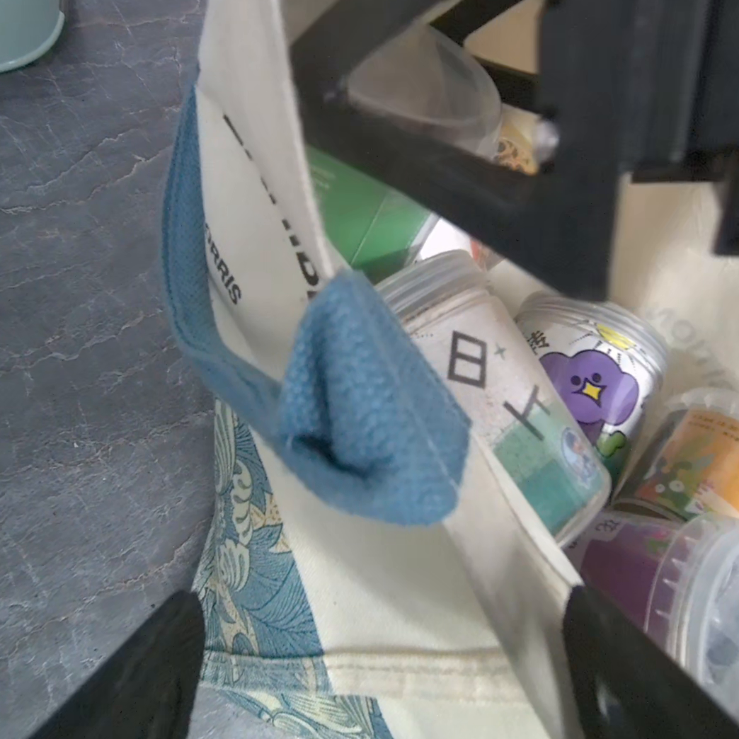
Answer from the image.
As a shutter curtain closes across the frame starting from the right, which is hidden last, the purple cartoon-sticker jar at (x=594, y=381) or the orange-labelled jar at (x=728, y=469)? Return JSON.
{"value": "the purple cartoon-sticker jar"}
If the gripper moved right, as seen from its wrist camera, would that carry it toward the orange-labelled jar at (x=728, y=469)? Return JSON.
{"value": "yes"}
Nudging the purple cartoon-sticker jar at (x=594, y=381) sideways with fingers on its left side in the camera's view: toward the gripper or away from the gripper? Return JSON.
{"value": "away from the gripper"}
